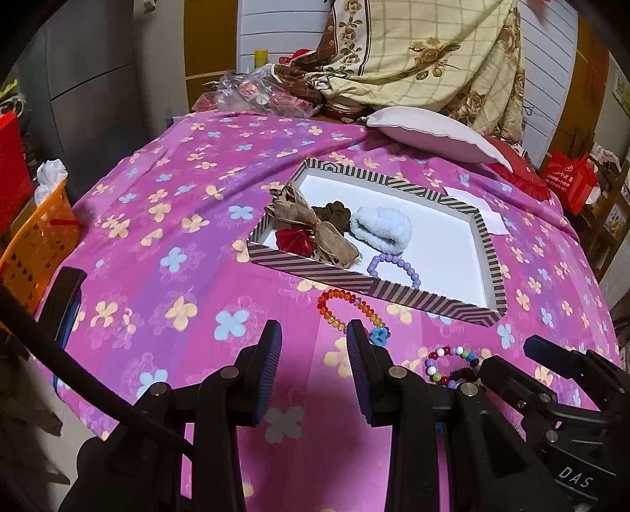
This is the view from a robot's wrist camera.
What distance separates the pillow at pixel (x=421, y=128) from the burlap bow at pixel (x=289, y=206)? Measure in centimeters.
Approximately 41.5 centimeters.
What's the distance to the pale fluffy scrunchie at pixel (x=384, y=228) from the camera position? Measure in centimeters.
Somewhere near 30.1 centimeters.
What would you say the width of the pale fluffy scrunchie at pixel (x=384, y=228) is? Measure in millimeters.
81 millimeters
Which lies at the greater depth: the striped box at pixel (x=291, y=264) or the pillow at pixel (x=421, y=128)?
The pillow, I'd say.
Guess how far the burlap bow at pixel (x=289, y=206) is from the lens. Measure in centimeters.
I'd say 27.8 centimeters.
